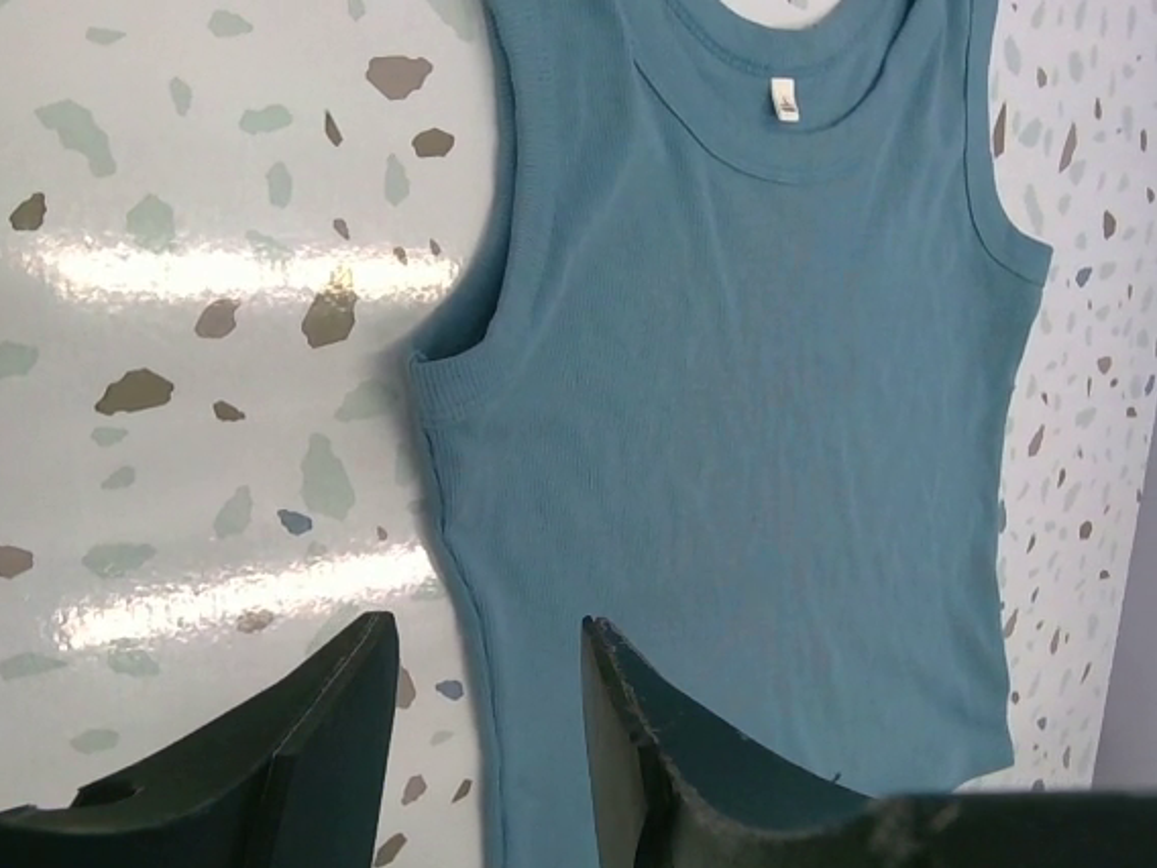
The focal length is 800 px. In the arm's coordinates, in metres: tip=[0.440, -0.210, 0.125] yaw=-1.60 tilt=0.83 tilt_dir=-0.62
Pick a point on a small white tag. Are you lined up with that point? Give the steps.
Small white tag: pixel (783, 86)
Spot straight below the gripper: (306, 519)
Gap right in the image: about 0.194 m
Gap up in the image: about 0.156 m
Image right, in the arm's axes = (cos(yaw), sin(yaw)) = (cos(-1.60), sin(-1.60)) = (-0.029, -1.000)
Image up, in the arm's axes = (-sin(yaw), cos(yaw)) = (1.000, -0.029)
Move = gap right * image right + gap up * image up = 0.194 * (-0.029, -1.000) + 0.156 * (1.000, -0.029) = (0.150, -0.199) m
New position = tip + move = (0.440, -0.210) + (0.150, -0.199) = (0.590, -0.409) m
Length of the move = sqrt(0.150^2 + (-0.199)^2) = 0.249 m
Lined up (within 0.02 m)? 0.249 >= 0.02, so no
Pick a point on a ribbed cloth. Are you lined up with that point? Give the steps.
Ribbed cloth: pixel (713, 371)
Spot straight below the gripper: (306, 519)
Gap right in the image: about 0.168 m
Gap up in the image: about 0.044 m
Image right, in the arm's axes = (cos(yaw), sin(yaw)) = (cos(-1.60), sin(-1.60)) = (-0.029, -1.000)
Image up, in the arm's axes = (-sin(yaw), cos(yaw)) = (1.000, -0.029)
Move = gap right * image right + gap up * image up = 0.168 * (-0.029, -1.000) + 0.044 * (1.000, -0.029) = (0.039, -0.169) m
New position = tip + move = (0.440, -0.210) + (0.039, -0.169) = (0.479, -0.379) m
Length of the move = sqrt(0.039^2 + (-0.169)^2) = 0.173 m
Lined up (within 0.02 m)? 0.173 >= 0.02, so no
